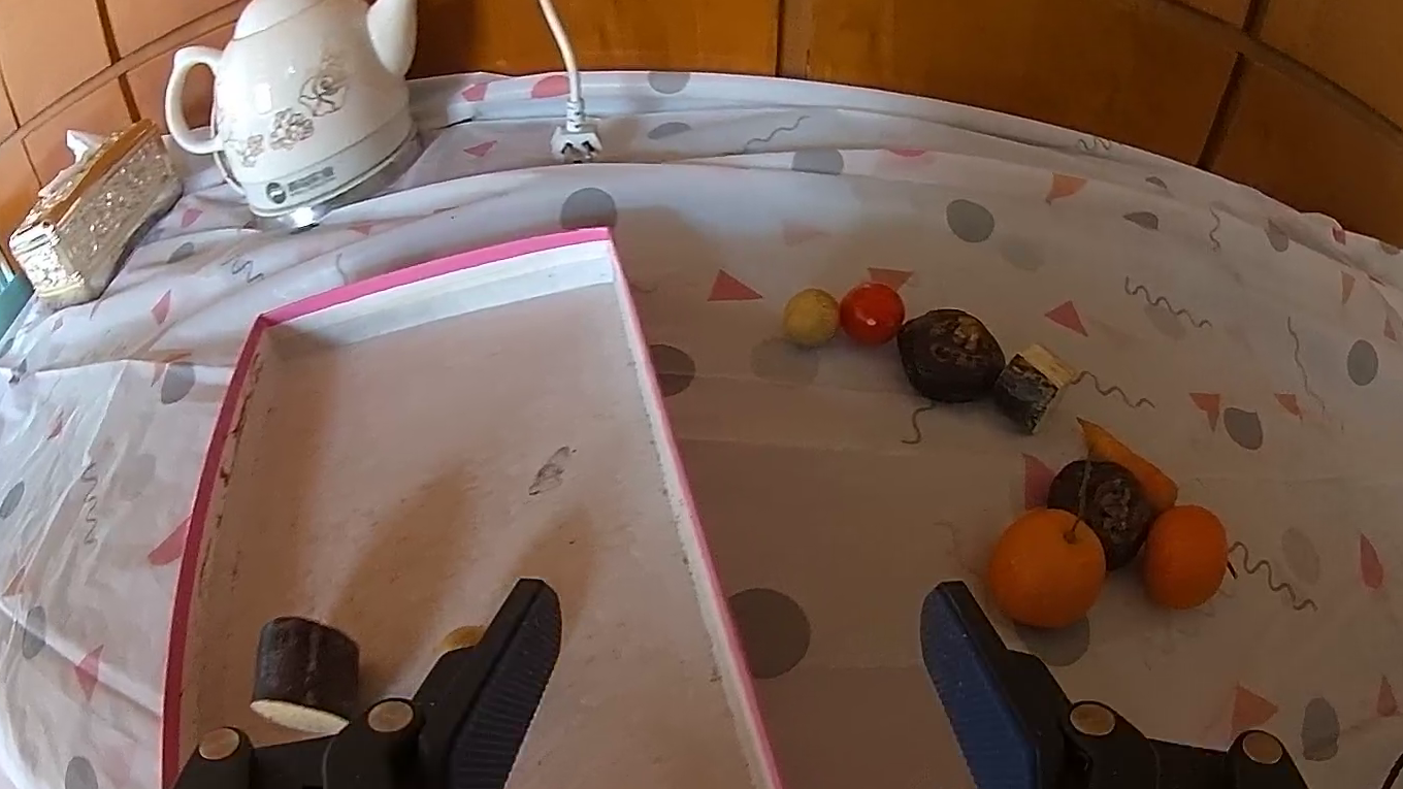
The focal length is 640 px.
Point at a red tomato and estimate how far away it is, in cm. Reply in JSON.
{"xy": [873, 313], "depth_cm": 27.0}
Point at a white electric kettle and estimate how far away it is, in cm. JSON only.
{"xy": [311, 112], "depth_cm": 30.6}
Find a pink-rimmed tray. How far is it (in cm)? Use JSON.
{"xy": [448, 429], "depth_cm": 23.6}
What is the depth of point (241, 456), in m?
0.21
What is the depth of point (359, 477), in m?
0.22
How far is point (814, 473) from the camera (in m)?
0.23
